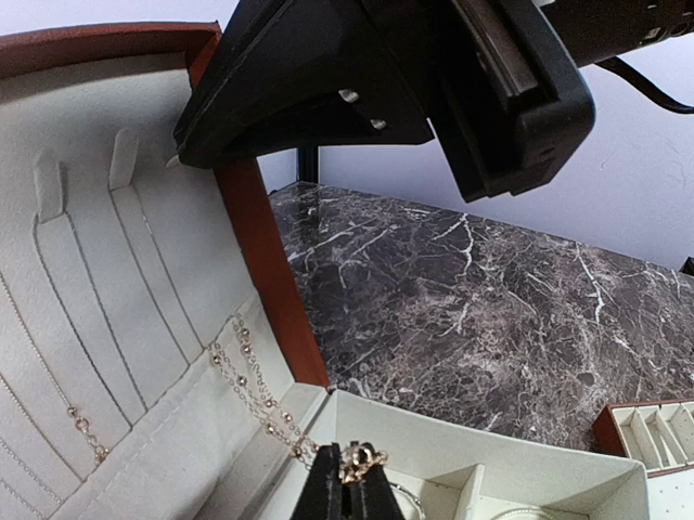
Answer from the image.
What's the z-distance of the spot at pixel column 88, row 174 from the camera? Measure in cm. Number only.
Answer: 9.3
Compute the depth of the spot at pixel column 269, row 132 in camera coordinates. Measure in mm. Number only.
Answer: 112
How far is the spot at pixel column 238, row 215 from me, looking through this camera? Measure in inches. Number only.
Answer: 5.8
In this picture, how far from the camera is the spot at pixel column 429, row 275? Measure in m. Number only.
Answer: 0.384
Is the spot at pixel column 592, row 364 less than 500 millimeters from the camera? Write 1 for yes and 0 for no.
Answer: 1
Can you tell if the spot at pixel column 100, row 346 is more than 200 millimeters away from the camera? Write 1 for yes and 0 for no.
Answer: 0
